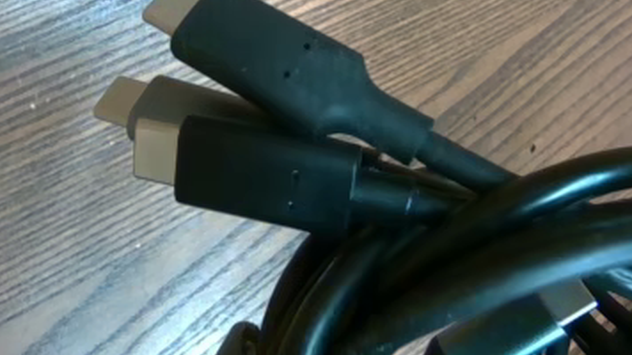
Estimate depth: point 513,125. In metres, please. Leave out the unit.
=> 0.297
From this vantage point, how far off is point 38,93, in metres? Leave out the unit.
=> 0.197
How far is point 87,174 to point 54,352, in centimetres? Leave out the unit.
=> 6.9
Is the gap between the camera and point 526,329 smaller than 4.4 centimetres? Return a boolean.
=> false
